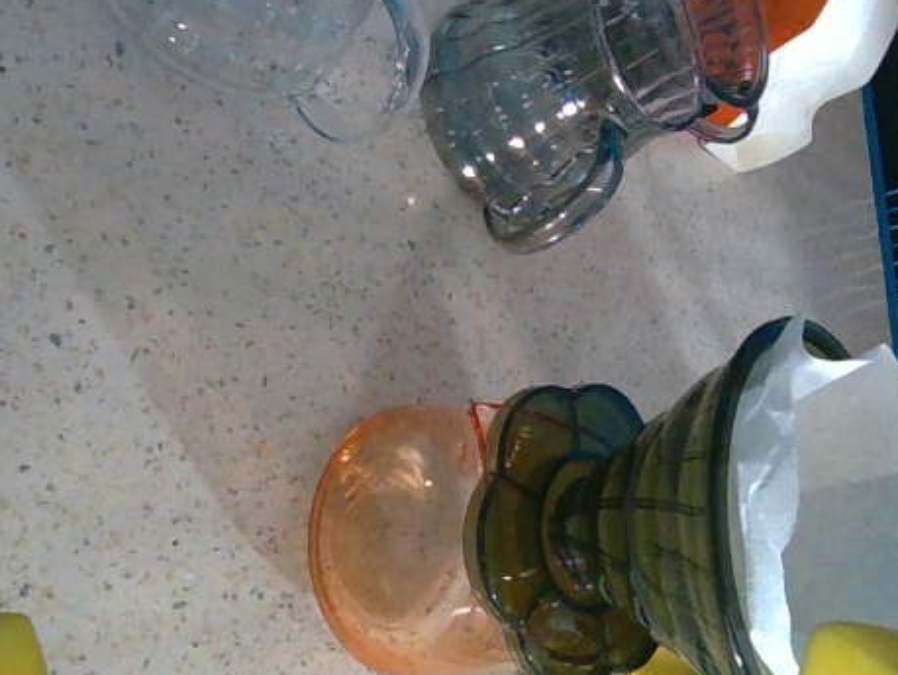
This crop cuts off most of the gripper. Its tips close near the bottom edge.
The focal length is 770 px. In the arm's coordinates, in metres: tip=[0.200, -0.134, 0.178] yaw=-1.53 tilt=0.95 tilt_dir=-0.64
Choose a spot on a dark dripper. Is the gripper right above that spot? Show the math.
Dark dripper: at (644, 528)
Spot straight below the gripper: (33, 588)
Error right in the image: about 0.099 m
Error up in the image: about 0.017 m
Image right, in the arm's axes = (cos(yaw), sin(yaw)) = (cos(-1.53), sin(-1.53)) = (0.041, -0.999)
Image up, in the arm's axes = (-sin(yaw), cos(yaw)) = (0.999, 0.041)
Move = error right * image right + error up * image up = 0.099 * (0.041, -0.999) + 0.017 * (0.999, 0.041) = (0.021, -0.098) m
Target = tip + move = (0.200, -0.134) + (0.021, -0.098) = (0.221, -0.232) m
Distance to move = sqrt(0.021^2 + (-0.098)^2) = 0.100 m
Lined up (within 0.02 m)? 0.100 >= 0.02, so no
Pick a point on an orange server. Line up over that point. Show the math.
Orange server: at (399, 542)
Spot straight below the gripper: (33, 588)
Error right in the image: about 0.134 m
Error up in the image: about 0.014 m
Image right, in the arm's axes = (cos(yaw), sin(yaw)) = (cos(-1.53), sin(-1.53)) = (0.041, -0.999)
Image up, in the arm's axes = (-sin(yaw), cos(yaw)) = (0.999, 0.041)
Move = error right * image right + error up * image up = 0.134 * (0.041, -0.999) + 0.014 * (0.999, 0.041) = (0.019, -0.133) m
Target = tip + move = (0.200, -0.134) + (0.019, -0.133) = (0.219, -0.267) m
Distance to move = sqrt(0.019^2 + (-0.133)^2) = 0.134 m
Already lined up (within 0.02 m)? 0.134 >= 0.02, so no
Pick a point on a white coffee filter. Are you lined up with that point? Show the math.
White coffee filter: at (857, 479)
Spot straight below the gripper: (33, 588)
Error right in the image: about 0.143 m
Error up in the image: about 0.029 m
Image right, in the arm's axes = (cos(yaw), sin(yaw)) = (cos(-1.53), sin(-1.53)) = (0.041, -0.999)
Image up, in the arm's axes = (-sin(yaw), cos(yaw)) = (0.999, 0.041)
Move = error right * image right + error up * image up = 0.143 * (0.041, -0.999) + 0.029 * (0.999, 0.041) = (0.035, -0.142) m
Target = tip + move = (0.200, -0.134) + (0.035, -0.142) = (0.235, -0.276) m
Distance to move = sqrt(0.035^2 + (-0.142)^2) = 0.146 m
Lined up (within 0.02 m)? 0.146 >= 0.02, so no
